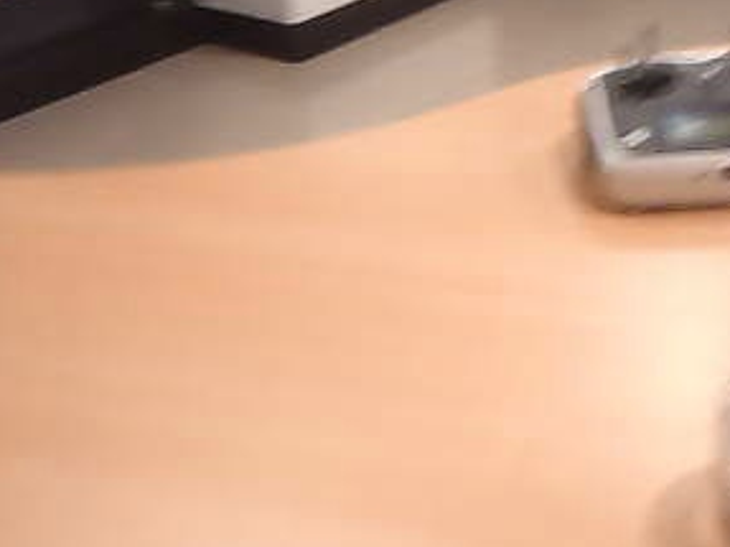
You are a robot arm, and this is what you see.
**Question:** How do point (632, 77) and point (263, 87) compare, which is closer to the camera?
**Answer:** point (632, 77)

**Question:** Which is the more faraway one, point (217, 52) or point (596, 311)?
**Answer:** point (217, 52)

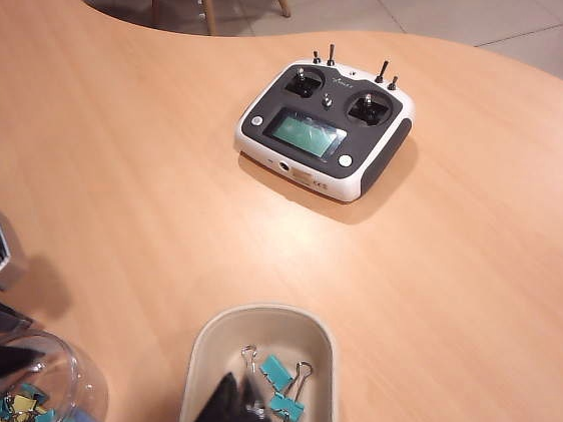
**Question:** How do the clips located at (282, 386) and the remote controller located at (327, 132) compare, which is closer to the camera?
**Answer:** clips

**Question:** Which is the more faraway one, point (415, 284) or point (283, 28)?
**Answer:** point (283, 28)

